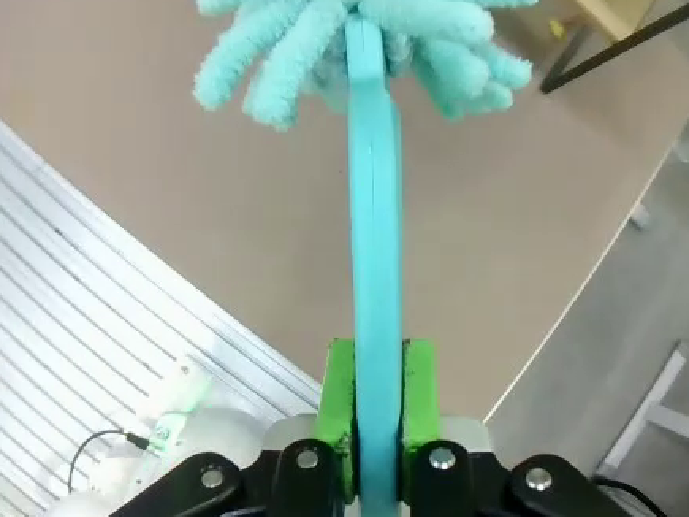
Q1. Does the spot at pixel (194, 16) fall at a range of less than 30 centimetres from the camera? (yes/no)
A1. no

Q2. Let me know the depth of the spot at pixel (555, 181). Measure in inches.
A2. In this image, the depth of the spot at pixel (555, 181) is roughly 23.5 inches.

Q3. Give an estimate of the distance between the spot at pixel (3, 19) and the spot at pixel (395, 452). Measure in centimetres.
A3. The segment joining the spot at pixel (3, 19) and the spot at pixel (395, 452) has a length of 62.8 centimetres.

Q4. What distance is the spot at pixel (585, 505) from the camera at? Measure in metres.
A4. From where the picture was taken, the spot at pixel (585, 505) is about 0.090 metres away.

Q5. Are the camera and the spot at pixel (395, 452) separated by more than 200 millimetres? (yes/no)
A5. no

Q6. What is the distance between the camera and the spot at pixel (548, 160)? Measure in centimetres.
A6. In camera coordinates, the spot at pixel (548, 160) has a depth of 59.5 centimetres.

